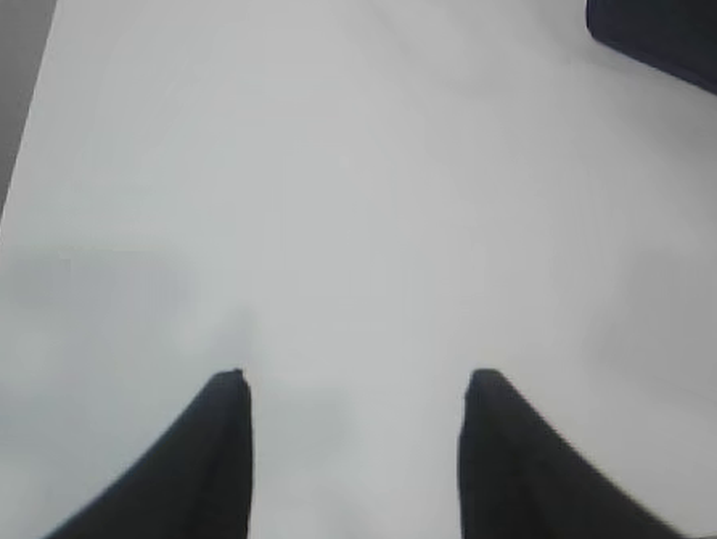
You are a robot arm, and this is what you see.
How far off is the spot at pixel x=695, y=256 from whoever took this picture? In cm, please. The camera is 38.3 centimetres from the spot at pixel x=695, y=256.
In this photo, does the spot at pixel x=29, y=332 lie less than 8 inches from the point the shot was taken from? No
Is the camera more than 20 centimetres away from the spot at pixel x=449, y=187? Yes
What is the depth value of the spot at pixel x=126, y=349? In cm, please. It's about 37.9 centimetres away.
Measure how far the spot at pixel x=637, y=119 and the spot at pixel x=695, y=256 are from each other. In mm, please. Roughly 92 millimetres in a straight line.
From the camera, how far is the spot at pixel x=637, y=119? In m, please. I'd estimate 0.435 metres.
